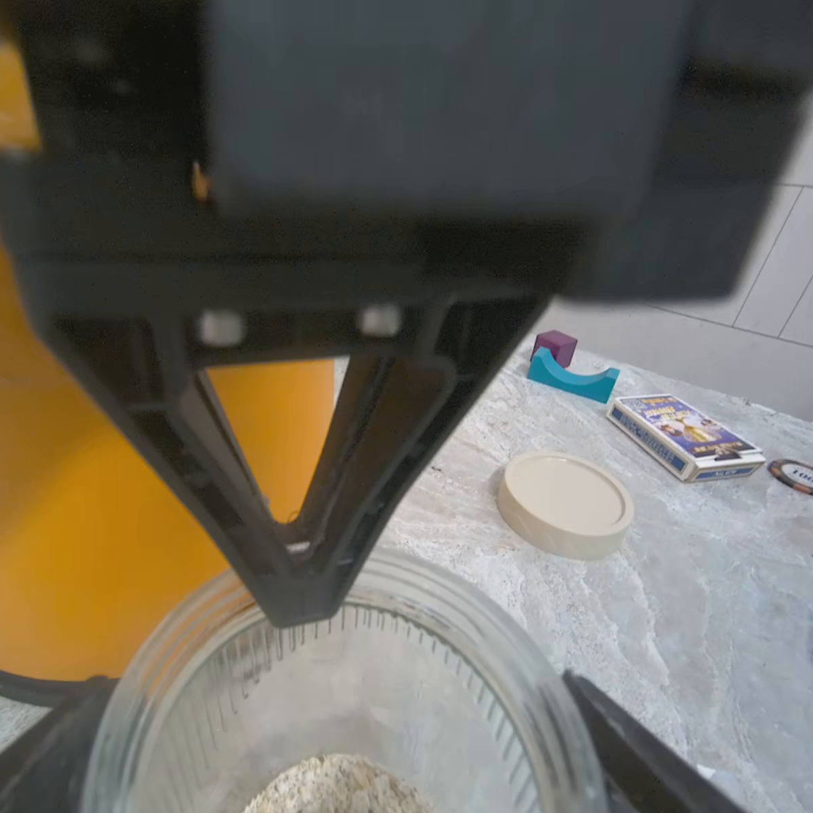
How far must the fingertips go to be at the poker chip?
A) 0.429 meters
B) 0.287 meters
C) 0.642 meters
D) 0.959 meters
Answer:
A
